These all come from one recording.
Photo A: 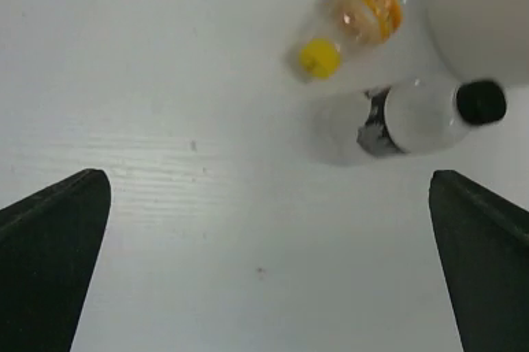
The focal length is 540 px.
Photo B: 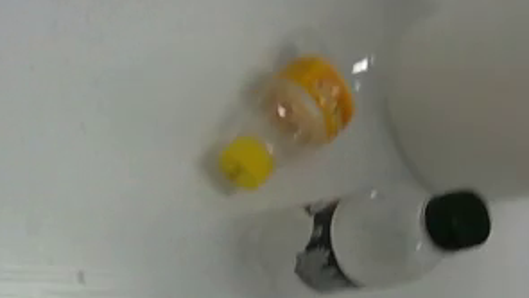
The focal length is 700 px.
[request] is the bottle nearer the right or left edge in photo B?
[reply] Right.
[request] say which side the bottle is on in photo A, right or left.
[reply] Right.
